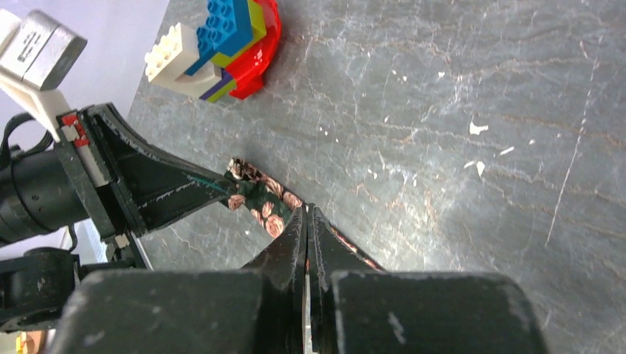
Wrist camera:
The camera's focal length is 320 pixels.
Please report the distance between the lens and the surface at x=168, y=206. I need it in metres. Approximately 0.26m
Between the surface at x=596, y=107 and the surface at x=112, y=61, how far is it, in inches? Approximately 26in
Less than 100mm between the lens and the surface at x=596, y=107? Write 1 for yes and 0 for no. 0
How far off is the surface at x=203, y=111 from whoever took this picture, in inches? Approximately 16in
